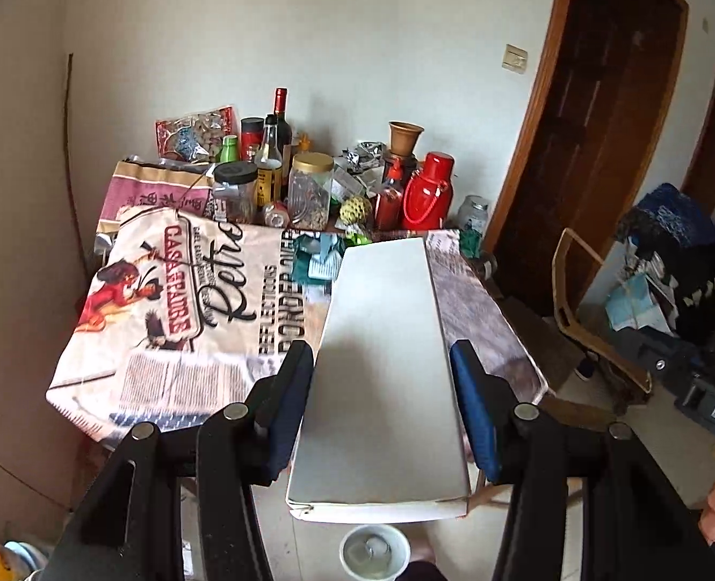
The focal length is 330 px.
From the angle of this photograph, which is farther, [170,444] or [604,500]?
[170,444]

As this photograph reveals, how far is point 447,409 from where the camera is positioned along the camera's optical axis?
0.092 metres

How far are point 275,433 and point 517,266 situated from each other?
220.7 centimetres

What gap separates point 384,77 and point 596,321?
1.689 meters

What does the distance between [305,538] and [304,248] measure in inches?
33.92

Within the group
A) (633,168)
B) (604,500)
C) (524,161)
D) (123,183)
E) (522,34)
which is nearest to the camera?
(604,500)

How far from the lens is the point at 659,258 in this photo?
1.029m

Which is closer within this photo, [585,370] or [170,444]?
[170,444]

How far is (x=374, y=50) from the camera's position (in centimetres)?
72.4

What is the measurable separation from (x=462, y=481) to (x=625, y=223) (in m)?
1.755

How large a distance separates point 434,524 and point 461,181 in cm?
116.2

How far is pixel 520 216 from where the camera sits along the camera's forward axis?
190.3 centimetres

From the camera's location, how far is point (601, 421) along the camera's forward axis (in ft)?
2.256

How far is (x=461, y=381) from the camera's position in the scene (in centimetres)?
10.0

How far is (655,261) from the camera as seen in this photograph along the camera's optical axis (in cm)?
104.8

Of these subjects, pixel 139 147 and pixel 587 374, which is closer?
pixel 139 147

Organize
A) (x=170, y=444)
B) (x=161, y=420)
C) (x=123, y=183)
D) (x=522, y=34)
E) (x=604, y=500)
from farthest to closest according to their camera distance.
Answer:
(x=522, y=34) → (x=123, y=183) → (x=161, y=420) → (x=170, y=444) → (x=604, y=500)

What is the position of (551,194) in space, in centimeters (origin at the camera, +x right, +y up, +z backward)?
(114.1, 55.6, -164.6)

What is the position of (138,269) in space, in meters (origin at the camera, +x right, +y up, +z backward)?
(-0.404, 0.030, -0.511)

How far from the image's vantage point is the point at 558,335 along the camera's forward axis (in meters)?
0.938

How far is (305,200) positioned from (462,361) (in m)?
0.626

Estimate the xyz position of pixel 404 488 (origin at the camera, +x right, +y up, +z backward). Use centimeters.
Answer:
(1.1, -5.2, -7.4)

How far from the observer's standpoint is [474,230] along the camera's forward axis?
1.038m
